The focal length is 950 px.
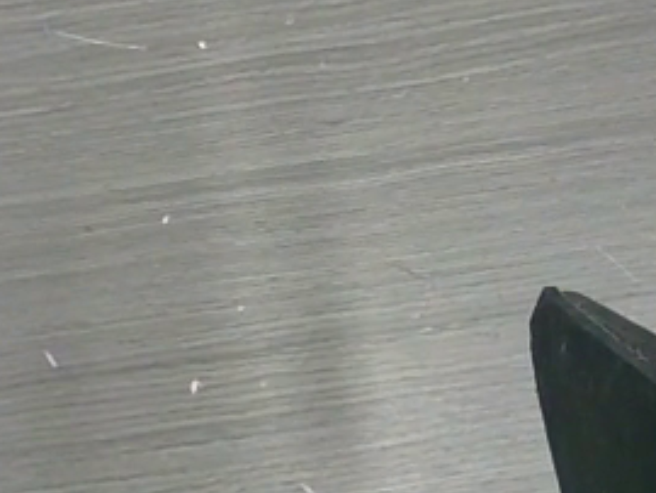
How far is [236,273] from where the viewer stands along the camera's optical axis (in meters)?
0.369

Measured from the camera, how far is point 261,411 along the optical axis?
36.4 centimetres

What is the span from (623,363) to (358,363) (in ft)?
0.838

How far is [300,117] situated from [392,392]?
0.370 ft

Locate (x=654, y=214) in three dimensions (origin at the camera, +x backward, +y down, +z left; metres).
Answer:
(-0.381, -0.013, -0.127)

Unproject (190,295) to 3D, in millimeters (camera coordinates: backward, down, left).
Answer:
(-367, 18, 53)

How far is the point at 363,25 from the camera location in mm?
384

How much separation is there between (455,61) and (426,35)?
0.016 metres

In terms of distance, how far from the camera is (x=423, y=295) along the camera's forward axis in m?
0.372

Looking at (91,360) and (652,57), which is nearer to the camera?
(91,360)

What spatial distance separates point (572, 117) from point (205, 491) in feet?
0.669

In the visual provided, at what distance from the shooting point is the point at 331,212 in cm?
37.4

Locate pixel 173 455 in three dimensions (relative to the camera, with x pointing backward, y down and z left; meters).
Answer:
(-0.360, 0.078, 0.058)

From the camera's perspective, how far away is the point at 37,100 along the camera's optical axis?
373mm

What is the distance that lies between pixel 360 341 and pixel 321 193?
2.34 inches

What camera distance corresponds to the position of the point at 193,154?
374 mm

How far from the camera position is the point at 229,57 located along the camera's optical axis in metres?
0.380

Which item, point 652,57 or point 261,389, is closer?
point 261,389

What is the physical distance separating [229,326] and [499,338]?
10.3 cm

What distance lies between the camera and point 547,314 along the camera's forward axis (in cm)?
14.6
